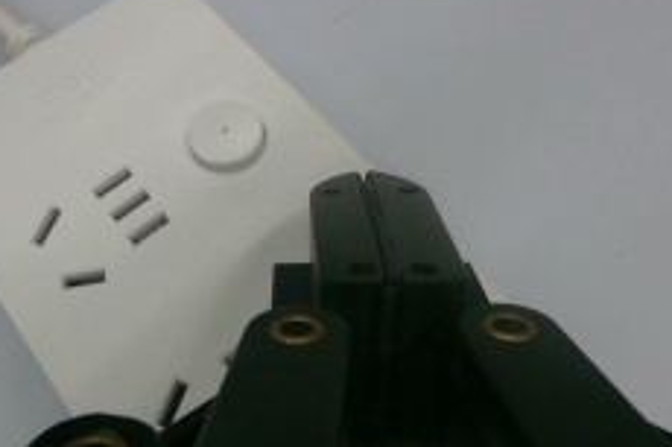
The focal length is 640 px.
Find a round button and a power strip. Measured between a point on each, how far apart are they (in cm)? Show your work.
Round button: at (223, 130), depth ≈ 12.0 cm
Power strip: at (130, 159), depth ≈ 12.1 cm
Offset across the image ≈ 1.9 cm
Depth offset = 12.1 − 12.0 = 0.1 cm
Straight-line distance = √(offset across the image² + depth offset²) = √(1.9² + 0.1²) = 1.9 cm
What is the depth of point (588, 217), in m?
0.143
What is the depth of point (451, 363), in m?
0.080
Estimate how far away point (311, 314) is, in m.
0.078
